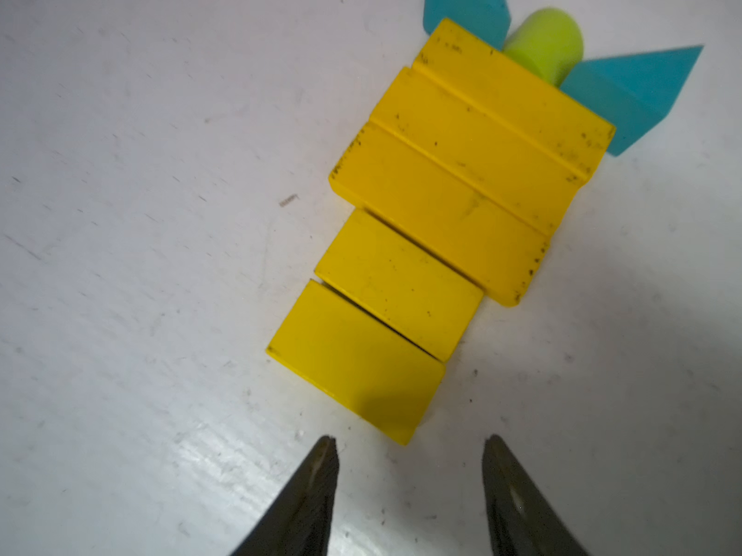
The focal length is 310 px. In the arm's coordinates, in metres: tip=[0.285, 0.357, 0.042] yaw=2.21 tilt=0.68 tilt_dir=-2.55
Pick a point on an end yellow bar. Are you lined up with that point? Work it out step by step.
End yellow bar: pixel (353, 366)
Where the gripper would land if lowered straight down: (410, 438)
Error right in the picture ~ -0.021 m
Error up in the picture ~ 0.023 m
Picture right, in the arm's axes = (cos(yaw), sin(yaw)) = (cos(2.21), sin(2.21)) = (-0.597, 0.803)
Picture up, in the arm's axes = (-sin(yaw), cos(yaw)) = (-0.803, -0.597)
Move = error right * picture right + error up * picture up = -0.021 * (-0.597, 0.803) + 0.023 * (-0.803, -0.597) = (-0.006, -0.031) m
Target = tip + move = (0.285, 0.357) + (-0.006, -0.031) = (0.279, 0.326) m
Distance to move = sqrt((-0.006)**2 + (-0.031)**2) = 0.032 m
Lined up (within 0.02 m)? 0.032 >= 0.02, so no
